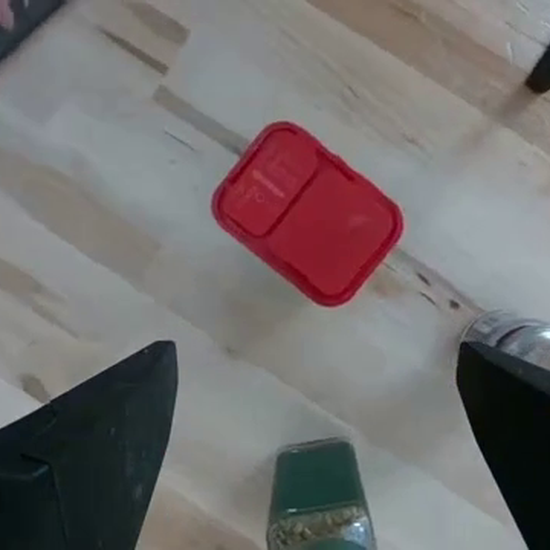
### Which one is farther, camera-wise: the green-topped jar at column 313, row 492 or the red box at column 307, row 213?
The green-topped jar

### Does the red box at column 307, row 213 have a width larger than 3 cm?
Yes

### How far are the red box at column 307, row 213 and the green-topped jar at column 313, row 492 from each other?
12.3 cm

